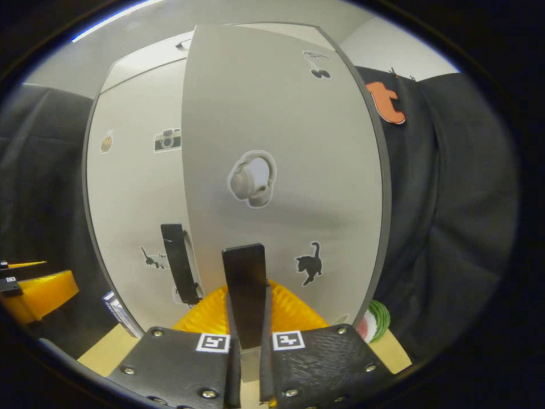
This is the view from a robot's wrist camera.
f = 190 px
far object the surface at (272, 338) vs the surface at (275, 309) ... The surface at (275, 309).
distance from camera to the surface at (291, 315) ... 8.9 cm.
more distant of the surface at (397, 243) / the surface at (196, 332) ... The surface at (397, 243).
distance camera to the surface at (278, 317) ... 8.7 cm.
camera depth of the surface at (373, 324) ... 31.2 cm.
